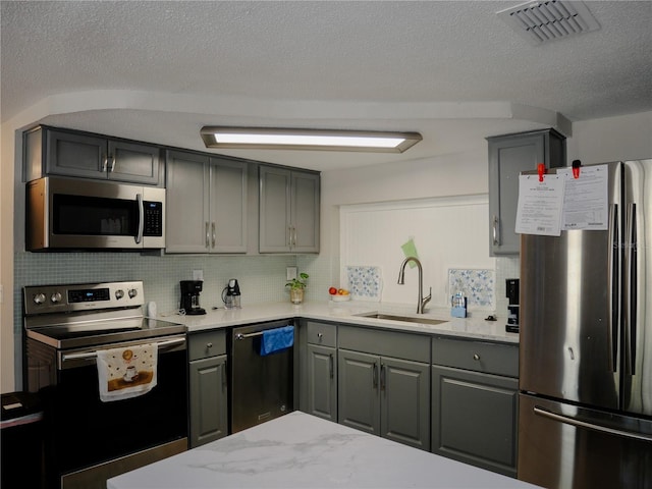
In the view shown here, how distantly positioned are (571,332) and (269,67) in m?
1.85

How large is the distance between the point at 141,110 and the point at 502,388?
2.45 m

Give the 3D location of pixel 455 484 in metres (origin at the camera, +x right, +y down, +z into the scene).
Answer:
(0.28, 0.52, 1.07)

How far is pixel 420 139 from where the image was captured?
2.94 metres

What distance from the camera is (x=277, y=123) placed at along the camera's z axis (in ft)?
9.13

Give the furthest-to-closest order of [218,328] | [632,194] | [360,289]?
[360,289] → [218,328] → [632,194]

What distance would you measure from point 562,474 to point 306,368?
190 cm

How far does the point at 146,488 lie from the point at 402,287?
314cm

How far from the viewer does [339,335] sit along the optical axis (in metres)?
3.52

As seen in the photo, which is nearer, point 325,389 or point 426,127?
point 426,127

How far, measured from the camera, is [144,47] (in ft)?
6.47

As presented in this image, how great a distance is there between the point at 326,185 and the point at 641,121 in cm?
240

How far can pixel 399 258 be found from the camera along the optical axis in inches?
159

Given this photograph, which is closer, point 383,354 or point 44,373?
point 44,373

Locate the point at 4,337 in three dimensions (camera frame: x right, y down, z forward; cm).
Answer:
(-192, 56, 295)

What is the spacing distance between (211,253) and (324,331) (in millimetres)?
1006

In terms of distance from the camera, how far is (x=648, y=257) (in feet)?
6.97

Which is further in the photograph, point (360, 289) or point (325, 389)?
point (360, 289)

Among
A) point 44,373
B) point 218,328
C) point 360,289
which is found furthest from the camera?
point 360,289

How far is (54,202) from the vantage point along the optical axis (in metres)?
2.77

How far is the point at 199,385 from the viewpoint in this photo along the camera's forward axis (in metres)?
3.15

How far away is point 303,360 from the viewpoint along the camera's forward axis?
3.76 m

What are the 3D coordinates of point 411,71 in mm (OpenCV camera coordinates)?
(381, -773, 2215)
